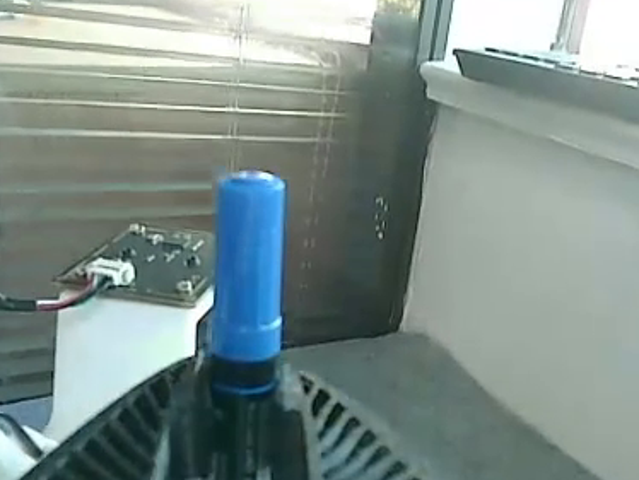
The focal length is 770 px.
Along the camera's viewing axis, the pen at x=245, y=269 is 5in out.
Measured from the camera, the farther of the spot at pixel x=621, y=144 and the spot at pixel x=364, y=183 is the spot at pixel x=364, y=183.
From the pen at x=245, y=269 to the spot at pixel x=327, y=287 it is 27in.
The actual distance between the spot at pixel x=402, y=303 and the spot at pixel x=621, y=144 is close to 13in.
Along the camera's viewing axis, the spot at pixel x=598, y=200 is 23in out.
